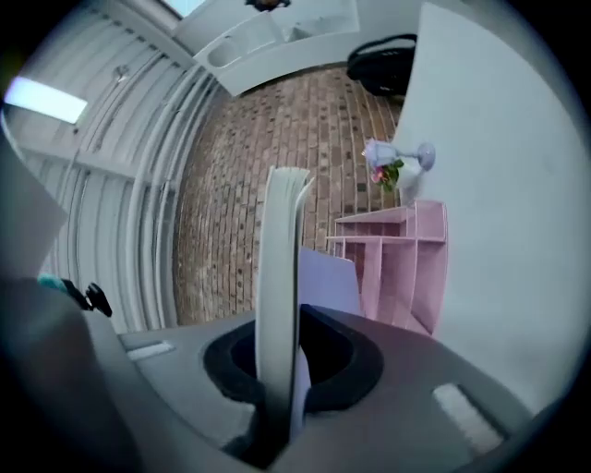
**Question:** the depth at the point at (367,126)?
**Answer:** Roughly 581 millimetres

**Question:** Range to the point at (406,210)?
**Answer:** Roughly 296 millimetres

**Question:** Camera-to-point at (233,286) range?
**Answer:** Roughly 801 millimetres

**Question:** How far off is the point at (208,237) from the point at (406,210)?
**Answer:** Roughly 1106 millimetres

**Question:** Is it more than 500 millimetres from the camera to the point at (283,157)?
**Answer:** Yes

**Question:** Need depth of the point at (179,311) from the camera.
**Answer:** Roughly 1068 millimetres

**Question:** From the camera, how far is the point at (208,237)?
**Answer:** Roughly 919 millimetres

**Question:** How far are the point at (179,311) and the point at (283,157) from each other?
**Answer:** Roughly 1676 millimetres

